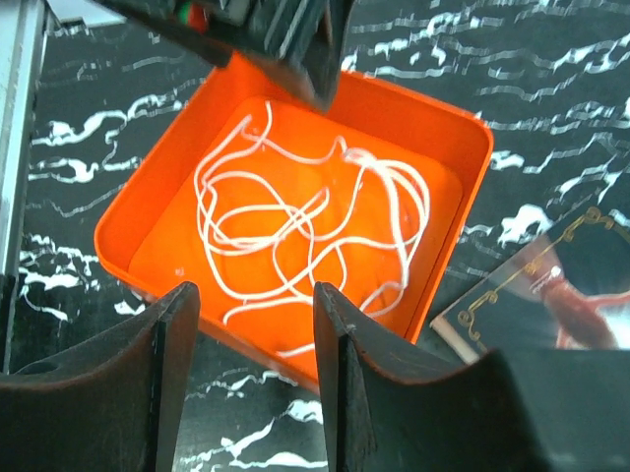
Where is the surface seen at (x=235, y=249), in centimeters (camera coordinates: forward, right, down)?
(28.8, -5.5, 0.9)

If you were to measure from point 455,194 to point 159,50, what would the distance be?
0.904 feet

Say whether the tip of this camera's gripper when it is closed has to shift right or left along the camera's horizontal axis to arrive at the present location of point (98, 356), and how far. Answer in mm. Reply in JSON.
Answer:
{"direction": "left", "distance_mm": 19}

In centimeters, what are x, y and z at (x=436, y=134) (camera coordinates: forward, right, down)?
(29.4, 8.0, -6.8)

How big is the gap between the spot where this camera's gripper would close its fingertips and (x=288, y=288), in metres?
0.126

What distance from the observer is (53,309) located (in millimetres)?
270

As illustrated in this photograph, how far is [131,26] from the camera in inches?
14.84

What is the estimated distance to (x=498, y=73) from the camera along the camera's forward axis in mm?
360

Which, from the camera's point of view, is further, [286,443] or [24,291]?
[24,291]

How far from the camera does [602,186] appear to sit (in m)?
0.320

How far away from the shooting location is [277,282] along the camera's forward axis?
0.279 m

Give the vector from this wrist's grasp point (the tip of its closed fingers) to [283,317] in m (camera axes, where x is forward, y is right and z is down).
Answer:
(0.122, 0.001, 0.032)

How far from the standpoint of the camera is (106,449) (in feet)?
0.215

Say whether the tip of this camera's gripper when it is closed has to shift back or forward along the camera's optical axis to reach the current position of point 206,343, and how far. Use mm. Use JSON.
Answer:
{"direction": "forward", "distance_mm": 117}

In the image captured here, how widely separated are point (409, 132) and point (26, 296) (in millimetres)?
288

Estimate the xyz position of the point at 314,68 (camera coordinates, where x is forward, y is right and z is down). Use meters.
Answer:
(0.167, -0.001, -0.065)

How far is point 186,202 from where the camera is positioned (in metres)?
0.301

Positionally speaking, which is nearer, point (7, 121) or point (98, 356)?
point (98, 356)

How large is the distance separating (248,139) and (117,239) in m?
0.126

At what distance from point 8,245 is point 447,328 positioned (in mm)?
305

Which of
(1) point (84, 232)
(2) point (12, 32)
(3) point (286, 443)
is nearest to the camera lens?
(3) point (286, 443)

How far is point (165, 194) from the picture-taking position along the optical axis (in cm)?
28.9

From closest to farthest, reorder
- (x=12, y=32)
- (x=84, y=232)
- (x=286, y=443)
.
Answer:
(x=286, y=443) < (x=84, y=232) < (x=12, y=32)

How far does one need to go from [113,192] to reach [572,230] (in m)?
0.320

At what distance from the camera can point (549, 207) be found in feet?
1.021

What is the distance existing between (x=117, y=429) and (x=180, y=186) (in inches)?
10.00

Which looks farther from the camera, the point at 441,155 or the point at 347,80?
the point at 441,155
